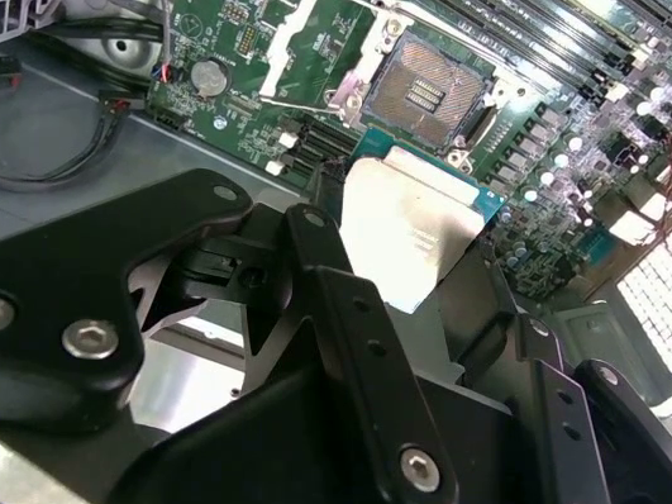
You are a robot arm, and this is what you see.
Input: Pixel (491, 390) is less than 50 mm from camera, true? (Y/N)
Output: N
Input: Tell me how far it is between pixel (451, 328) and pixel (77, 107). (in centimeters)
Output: Approximately 24.9 cm.
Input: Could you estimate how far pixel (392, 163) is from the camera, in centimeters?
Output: I'd say 13.8 cm.
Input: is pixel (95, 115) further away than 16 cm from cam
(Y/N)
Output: Y
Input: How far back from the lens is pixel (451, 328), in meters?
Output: Its depth is about 0.142 m.
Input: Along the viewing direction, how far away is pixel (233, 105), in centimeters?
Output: Somewhere near 30.1 cm.
